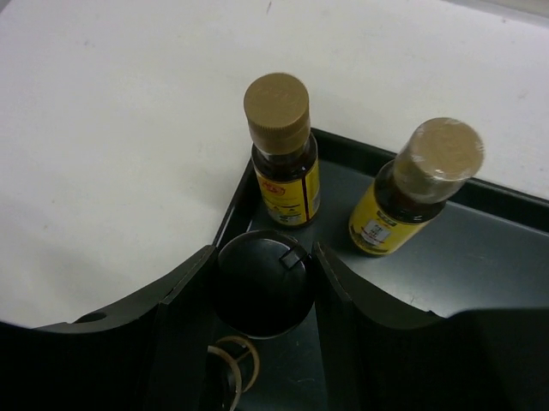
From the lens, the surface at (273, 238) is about 5.2 inches away.
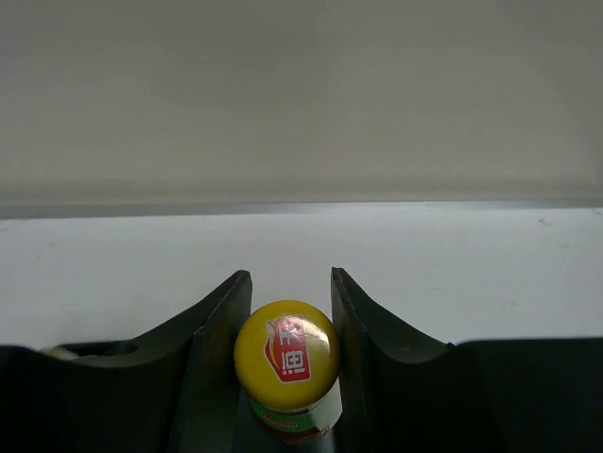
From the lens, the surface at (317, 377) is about 3.9 inches away.
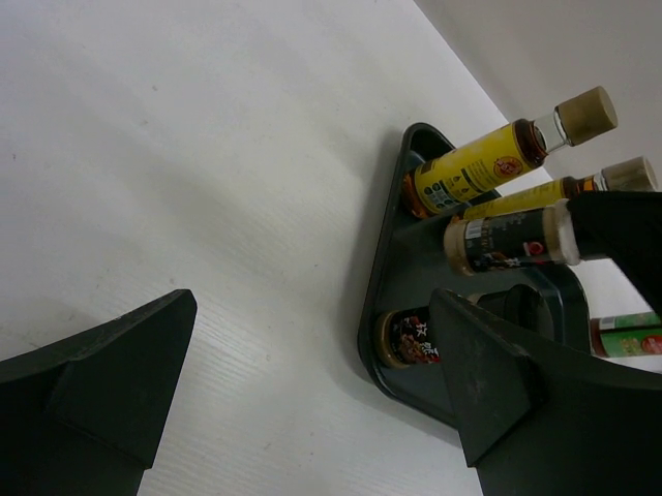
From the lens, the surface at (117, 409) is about 3.8 inches away.
